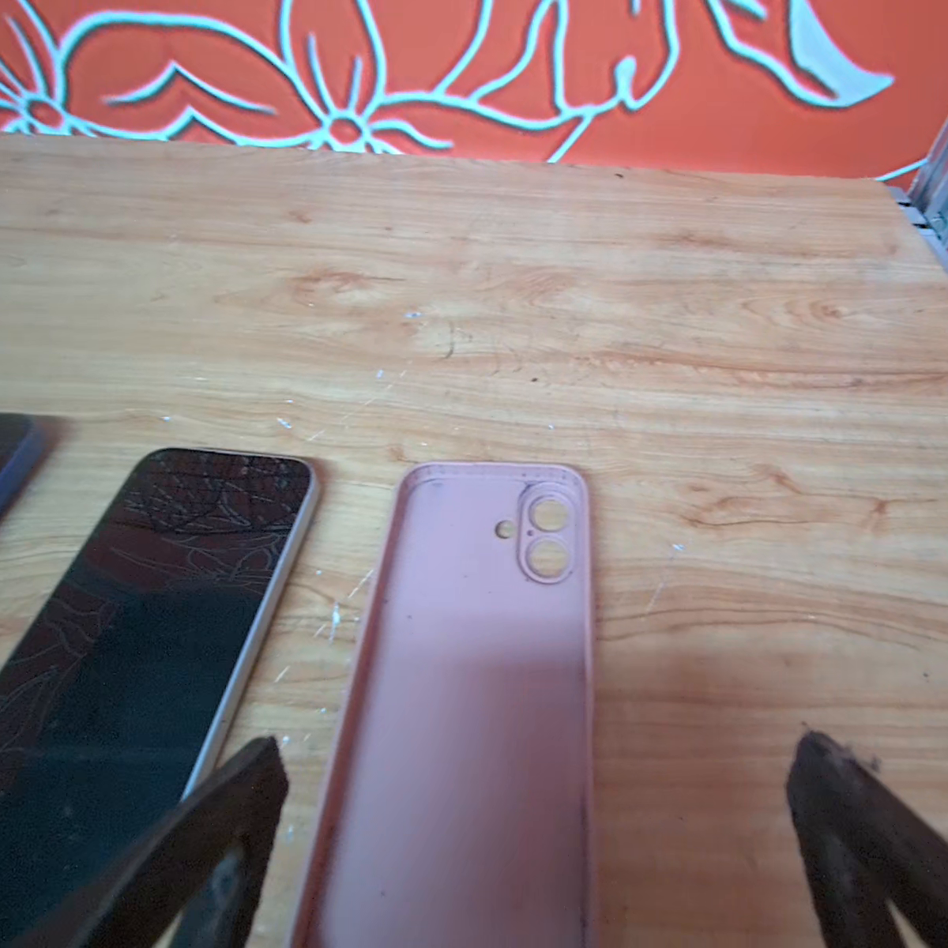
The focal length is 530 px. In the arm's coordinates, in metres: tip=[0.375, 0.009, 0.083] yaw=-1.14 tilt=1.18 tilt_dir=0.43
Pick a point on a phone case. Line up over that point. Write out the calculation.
Phone case: pixel (452, 844)
Spot straight below the gripper: (528, 827)
Gap right in the image ~ -0.020 m
Gap up in the image ~ -0.004 m
Image right, in the arm's axes = (cos(yaw), sin(yaw)) = (cos(-1.14), sin(-1.14)) = (0.418, -0.909)
Image up, in the arm's axes = (-sin(yaw), cos(yaw)) = (0.909, 0.418)
Move = gap right * image right + gap up * image up = -0.020 * (0.418, -0.909) + (-0.004) * (0.909, 0.418) = (-0.012, 0.017) m
New position = tip + move = (0.375, 0.009) + (-0.012, 0.017) = (0.363, 0.026) m
Length of the move = sqrt((-0.012)**2 + 0.017**2) = 0.021 m
Lined up to begin with (within 0.02 m)? 0.021 >= 0.02, so no
